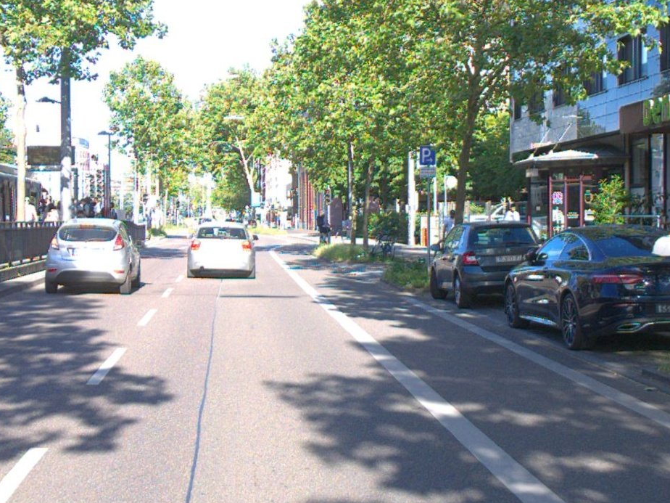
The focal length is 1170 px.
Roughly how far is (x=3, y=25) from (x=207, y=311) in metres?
13.4

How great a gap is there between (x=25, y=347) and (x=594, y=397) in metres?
6.62

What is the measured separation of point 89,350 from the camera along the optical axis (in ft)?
44.7

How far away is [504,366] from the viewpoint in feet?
41.8

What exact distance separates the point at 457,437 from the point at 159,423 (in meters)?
2.23

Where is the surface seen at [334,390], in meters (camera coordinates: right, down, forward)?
(-0.01, 1.21, 10.80)

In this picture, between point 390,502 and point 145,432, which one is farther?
point 145,432

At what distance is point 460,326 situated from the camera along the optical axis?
17527mm

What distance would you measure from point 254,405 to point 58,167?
3235 centimetres

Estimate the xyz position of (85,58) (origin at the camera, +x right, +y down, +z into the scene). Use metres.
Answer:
(-6.86, -5.06, 31.72)

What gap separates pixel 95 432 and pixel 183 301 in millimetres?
13175

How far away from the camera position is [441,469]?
296 inches

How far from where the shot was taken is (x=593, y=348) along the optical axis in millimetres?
14444

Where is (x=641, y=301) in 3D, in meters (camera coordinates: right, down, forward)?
(3.48, 0.54, 13.65)

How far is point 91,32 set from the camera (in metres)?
30.8

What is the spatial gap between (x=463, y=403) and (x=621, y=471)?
8.97 ft

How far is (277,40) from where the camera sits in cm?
4917

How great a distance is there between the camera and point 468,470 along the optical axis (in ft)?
24.5

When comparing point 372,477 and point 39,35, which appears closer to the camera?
point 372,477

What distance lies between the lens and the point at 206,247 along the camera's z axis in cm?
2933

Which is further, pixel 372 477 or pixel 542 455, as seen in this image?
pixel 542 455

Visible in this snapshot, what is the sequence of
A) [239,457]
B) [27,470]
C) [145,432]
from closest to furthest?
[27,470] → [239,457] → [145,432]

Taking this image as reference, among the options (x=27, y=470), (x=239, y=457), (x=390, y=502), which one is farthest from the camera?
(x=239, y=457)
